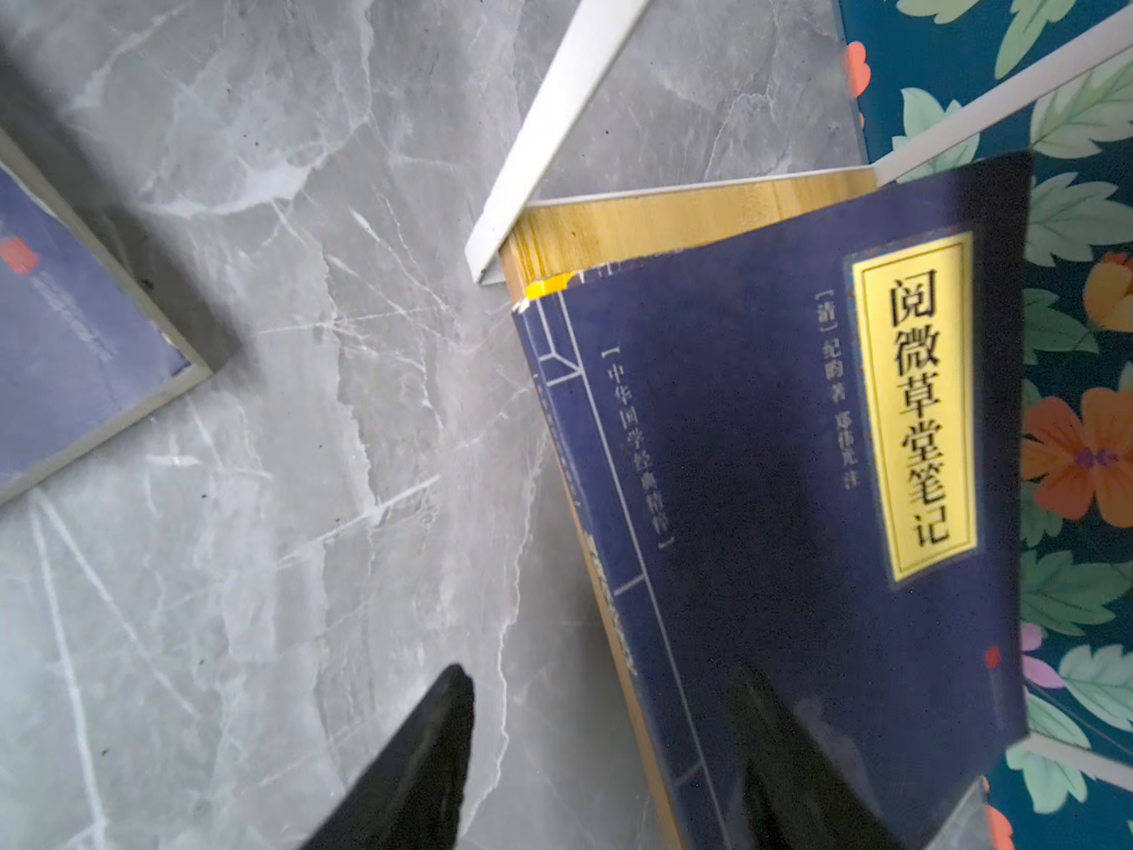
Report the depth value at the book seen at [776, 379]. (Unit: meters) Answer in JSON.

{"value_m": 0.125}

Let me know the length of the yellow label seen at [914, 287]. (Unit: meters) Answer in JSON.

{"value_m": 0.089}

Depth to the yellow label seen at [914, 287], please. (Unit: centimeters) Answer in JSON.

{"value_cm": 13.1}

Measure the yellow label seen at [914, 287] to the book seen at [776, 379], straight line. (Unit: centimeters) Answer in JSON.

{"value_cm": 4.6}

